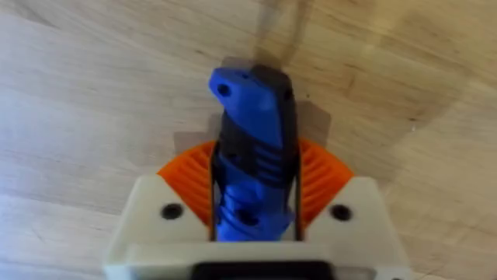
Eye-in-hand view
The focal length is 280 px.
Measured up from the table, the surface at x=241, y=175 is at 5 cm.
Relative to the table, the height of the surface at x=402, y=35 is 0 cm.
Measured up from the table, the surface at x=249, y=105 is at 4 cm.
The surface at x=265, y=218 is 5 cm above the table.
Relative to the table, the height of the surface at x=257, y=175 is 5 cm.
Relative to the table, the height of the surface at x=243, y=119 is 4 cm.
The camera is 17 cm above the table.
